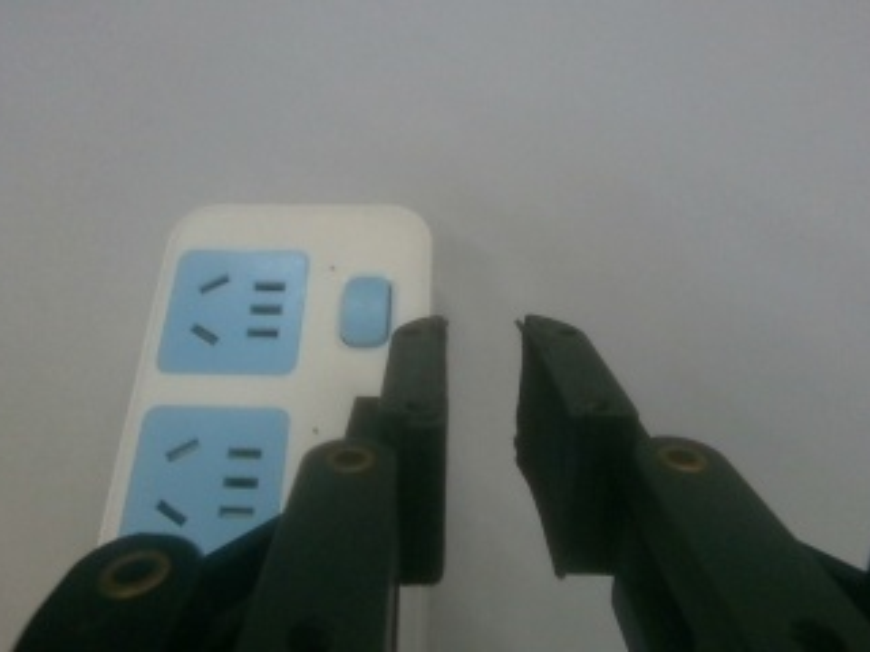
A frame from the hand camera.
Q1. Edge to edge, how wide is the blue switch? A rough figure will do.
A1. roughly 1 cm

